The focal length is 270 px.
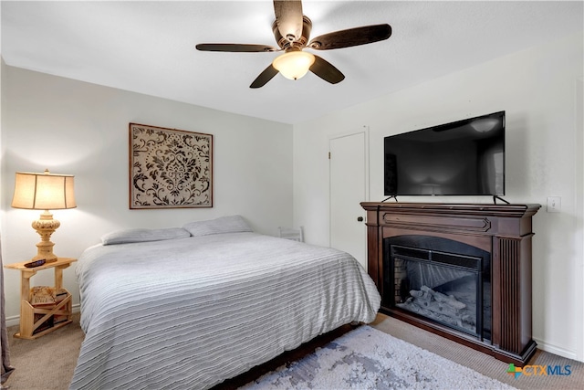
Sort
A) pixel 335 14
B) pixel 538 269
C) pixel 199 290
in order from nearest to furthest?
pixel 199 290
pixel 335 14
pixel 538 269

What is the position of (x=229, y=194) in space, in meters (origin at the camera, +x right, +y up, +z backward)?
(-0.89, 0.01, -3.87)

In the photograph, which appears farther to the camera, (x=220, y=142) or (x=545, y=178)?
(x=220, y=142)

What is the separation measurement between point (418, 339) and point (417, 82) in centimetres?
250

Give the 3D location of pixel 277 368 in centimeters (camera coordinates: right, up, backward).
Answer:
(-10, -118, -185)

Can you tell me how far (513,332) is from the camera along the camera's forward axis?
6.38 ft

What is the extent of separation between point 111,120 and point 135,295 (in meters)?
2.42

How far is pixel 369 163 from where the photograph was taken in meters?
3.41

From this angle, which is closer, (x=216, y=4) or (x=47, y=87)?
(x=216, y=4)

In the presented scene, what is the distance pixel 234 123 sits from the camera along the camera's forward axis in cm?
393

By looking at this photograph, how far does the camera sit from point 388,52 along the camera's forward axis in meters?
2.27

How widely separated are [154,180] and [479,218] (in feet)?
10.8

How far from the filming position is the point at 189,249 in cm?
243

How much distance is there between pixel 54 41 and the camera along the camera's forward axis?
6.91 ft

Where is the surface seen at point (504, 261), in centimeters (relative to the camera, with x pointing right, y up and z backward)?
(156, -49, -199)

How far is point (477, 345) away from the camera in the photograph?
2.12 m

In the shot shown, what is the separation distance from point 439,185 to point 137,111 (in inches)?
131

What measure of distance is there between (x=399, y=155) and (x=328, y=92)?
110cm

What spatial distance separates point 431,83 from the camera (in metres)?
2.82

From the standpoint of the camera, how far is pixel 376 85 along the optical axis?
2.96m

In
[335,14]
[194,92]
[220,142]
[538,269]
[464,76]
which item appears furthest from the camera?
[220,142]

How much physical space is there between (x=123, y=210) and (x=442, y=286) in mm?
3394
